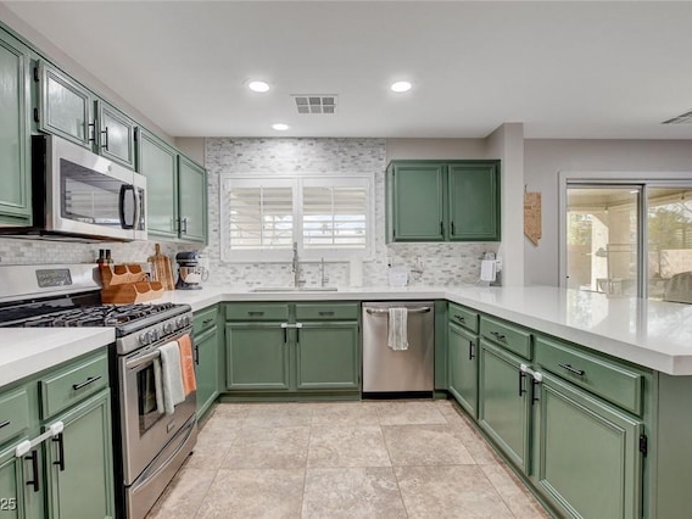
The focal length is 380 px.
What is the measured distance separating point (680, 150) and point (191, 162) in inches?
200

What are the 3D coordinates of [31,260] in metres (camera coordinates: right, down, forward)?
(-1.68, 0.00, 1.97)

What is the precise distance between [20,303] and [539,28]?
3.01 meters

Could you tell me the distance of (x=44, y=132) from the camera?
1600mm

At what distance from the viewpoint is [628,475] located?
1.29 m

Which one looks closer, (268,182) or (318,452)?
(318,452)

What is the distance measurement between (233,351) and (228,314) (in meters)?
0.31

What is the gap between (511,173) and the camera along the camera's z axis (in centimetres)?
357

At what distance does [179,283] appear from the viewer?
11.2ft

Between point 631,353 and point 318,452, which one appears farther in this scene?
point 318,452

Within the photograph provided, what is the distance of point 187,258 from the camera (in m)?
3.39

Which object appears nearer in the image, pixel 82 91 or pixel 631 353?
pixel 631 353

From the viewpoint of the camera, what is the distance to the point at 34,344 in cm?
129

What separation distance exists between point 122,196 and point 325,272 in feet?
6.94

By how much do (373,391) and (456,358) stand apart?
2.47 ft

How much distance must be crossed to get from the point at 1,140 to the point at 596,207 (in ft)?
16.0

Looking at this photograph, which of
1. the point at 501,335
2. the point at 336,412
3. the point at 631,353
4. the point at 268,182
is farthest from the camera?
the point at 268,182

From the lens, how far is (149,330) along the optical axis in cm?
180

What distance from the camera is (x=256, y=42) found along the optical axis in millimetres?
2137

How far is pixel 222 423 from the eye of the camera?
9.20 ft

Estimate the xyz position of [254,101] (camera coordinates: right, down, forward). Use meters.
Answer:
(-0.72, -1.23, 2.93)

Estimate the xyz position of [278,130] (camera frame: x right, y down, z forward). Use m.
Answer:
(-0.65, -1.23, 3.60)

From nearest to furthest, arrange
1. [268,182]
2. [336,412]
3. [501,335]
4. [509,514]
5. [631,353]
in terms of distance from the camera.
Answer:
[631,353] < [509,514] < [501,335] < [336,412] < [268,182]
